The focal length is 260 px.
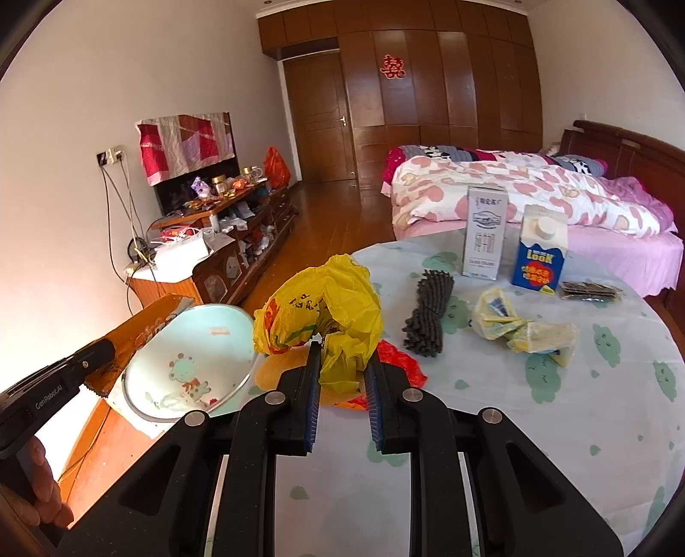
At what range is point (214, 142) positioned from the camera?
148.8 centimetres

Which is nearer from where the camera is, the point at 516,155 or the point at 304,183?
the point at 516,155

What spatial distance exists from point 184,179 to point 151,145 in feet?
1.16

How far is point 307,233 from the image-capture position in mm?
2190

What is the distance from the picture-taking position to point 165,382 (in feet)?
1.15

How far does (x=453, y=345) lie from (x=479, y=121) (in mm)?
3490

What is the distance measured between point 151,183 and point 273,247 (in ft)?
3.13

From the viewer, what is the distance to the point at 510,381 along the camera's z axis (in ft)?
0.65

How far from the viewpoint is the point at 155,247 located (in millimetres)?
1188

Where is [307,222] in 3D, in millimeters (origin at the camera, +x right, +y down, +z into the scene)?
(-292, -550, 2420)

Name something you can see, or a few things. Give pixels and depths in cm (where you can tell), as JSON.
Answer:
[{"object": "wooden wardrobe", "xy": [428, 86], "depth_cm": 242.4}, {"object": "crumpled yellow plastic bag", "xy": [326, 309], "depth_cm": 11.1}, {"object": "bed", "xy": [535, 202]}, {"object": "red wrapper", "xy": [403, 364]}, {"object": "table", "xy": [557, 429]}]

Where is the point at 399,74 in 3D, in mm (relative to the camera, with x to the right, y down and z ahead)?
(726, -2483, 2409)

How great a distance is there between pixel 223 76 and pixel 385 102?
6.255ft

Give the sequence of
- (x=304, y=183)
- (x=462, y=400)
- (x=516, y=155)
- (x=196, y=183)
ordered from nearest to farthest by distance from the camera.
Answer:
1. (x=462, y=400)
2. (x=196, y=183)
3. (x=516, y=155)
4. (x=304, y=183)

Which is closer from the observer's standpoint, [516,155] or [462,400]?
[462,400]

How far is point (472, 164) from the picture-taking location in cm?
125.8

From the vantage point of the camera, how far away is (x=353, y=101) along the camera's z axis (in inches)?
107.50

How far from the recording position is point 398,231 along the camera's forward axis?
3.532ft
